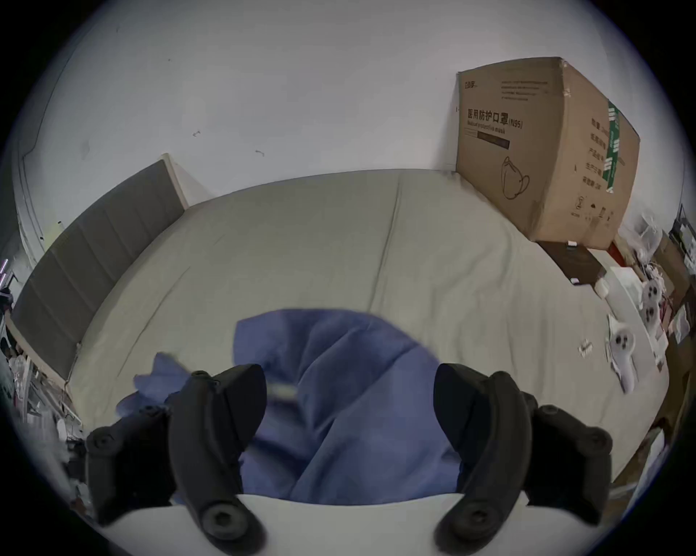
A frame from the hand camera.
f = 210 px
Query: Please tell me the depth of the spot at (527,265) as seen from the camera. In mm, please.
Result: 326 mm
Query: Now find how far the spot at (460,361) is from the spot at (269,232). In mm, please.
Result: 505 mm
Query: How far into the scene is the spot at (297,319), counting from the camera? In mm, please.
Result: 299 mm
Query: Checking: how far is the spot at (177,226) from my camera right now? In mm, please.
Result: 750 mm
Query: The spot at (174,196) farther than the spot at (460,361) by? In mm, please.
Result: 619 mm
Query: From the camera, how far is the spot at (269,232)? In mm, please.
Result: 511 mm
